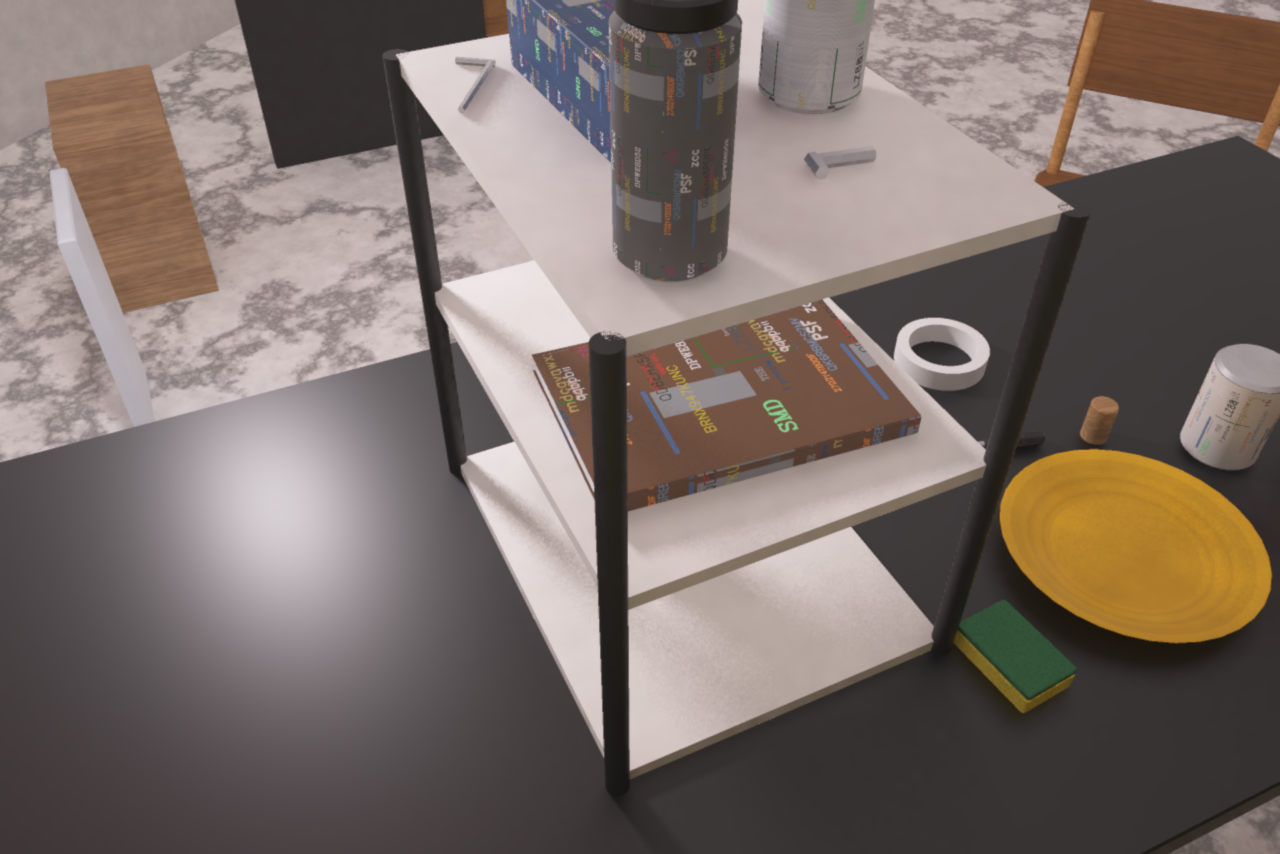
The range from the camera to pixel (222, 227) is one hundred twenty-three inches.
The depth of the cylinder at pixel (1099, 420) exceeds that of the sponge at pixel (1014, 655) by eight inches.
The depth at the can at pixel (1234, 408) is forty-one inches.
The depth at pixel (881, 526) is forty-one inches.
Along the viewing axis, pixel (393, 283) lies beyond pixel (774, 598) by seventy-seven inches.
Taking depth into account, the sponge at pixel (1014, 655) and pixel (222, 227) are one hundred ten inches apart.
The depth of pixel (1003, 534) is forty inches.
From pixel (1003, 534) to the cylinder at pixel (1099, 420) it is eight inches.
